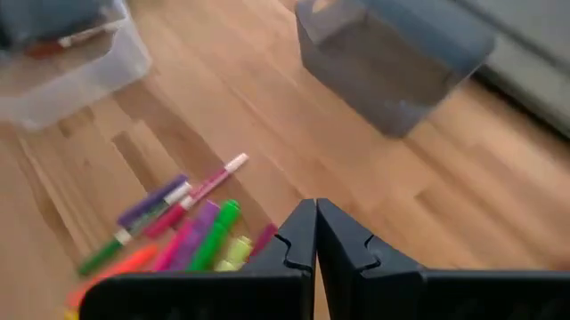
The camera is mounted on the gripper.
Relative to my gripper, is the purple marker at (x=131, y=214) on the left or the right?
left
To get my fingers lined up with the pink marker at (x=169, y=219), which way and how far do I move sideways in cm?
left 14.0 cm
how far sideways is the green marker at (x=207, y=252) from the tool tip
Give it in cm.
left 9.3 cm
